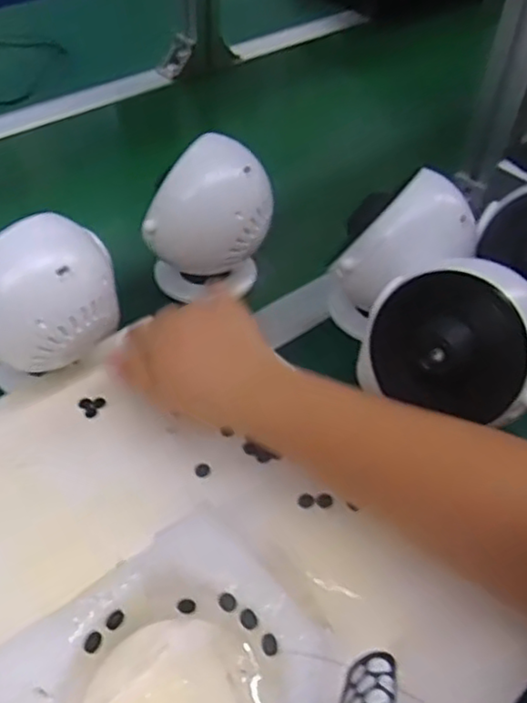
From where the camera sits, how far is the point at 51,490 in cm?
42.2

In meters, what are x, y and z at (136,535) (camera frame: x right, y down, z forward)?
(-0.078, 0.113, 0.403)

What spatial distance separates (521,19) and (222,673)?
53.1cm

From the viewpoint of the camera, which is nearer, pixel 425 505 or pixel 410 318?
pixel 425 505

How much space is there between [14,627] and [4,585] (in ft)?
0.087

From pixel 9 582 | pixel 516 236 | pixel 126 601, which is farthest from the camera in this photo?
pixel 516 236

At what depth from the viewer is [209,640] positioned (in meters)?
0.355

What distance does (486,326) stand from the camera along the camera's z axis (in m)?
0.395

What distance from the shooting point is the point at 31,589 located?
1.234 feet

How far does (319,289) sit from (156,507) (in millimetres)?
226

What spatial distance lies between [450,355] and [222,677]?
220 mm

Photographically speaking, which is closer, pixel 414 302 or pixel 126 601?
pixel 126 601

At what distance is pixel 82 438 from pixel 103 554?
0.087 metres

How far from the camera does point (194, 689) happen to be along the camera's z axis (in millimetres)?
339

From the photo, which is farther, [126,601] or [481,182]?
[481,182]

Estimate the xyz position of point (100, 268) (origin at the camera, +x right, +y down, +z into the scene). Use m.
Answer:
(-0.112, -0.057, 0.451)

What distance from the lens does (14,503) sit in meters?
0.411

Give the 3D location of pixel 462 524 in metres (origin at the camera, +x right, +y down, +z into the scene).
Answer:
(0.102, 0.089, 0.350)

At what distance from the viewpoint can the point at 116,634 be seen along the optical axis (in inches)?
13.03

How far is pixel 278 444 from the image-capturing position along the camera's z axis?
40.6cm

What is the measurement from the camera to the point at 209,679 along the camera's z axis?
1.128ft

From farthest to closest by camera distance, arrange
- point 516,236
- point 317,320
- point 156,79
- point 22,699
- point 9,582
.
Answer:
point 156,79
point 317,320
point 516,236
point 9,582
point 22,699

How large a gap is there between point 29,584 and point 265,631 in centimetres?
14.4
